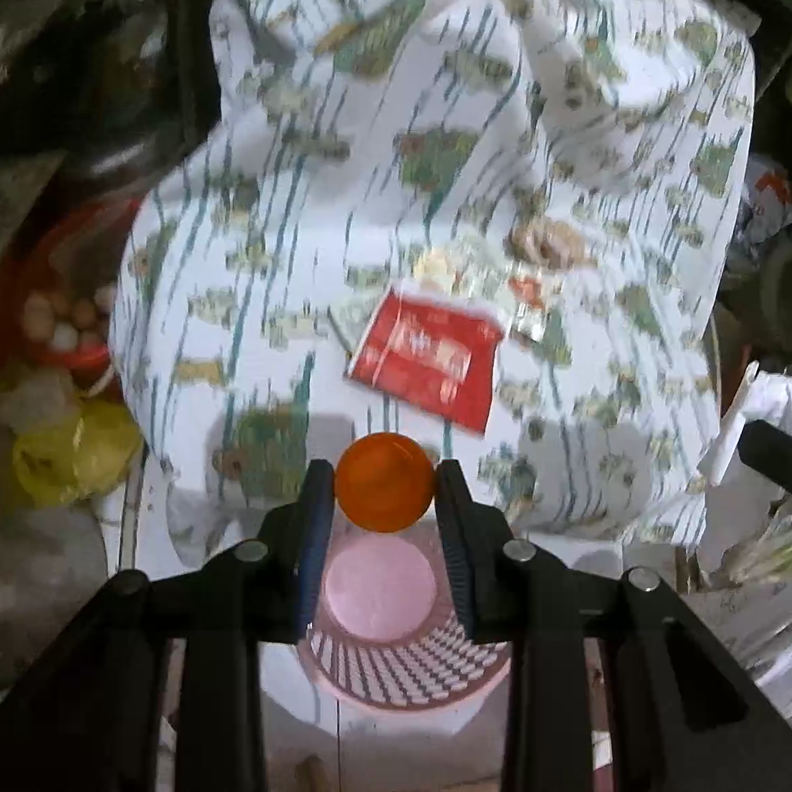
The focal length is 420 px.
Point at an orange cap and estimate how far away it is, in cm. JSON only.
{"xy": [385, 482], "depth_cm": 11.8}
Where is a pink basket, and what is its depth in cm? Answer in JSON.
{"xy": [409, 662], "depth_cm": 42.4}
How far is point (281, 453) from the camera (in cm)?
27.1
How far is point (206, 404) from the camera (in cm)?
27.4
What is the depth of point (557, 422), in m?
0.32
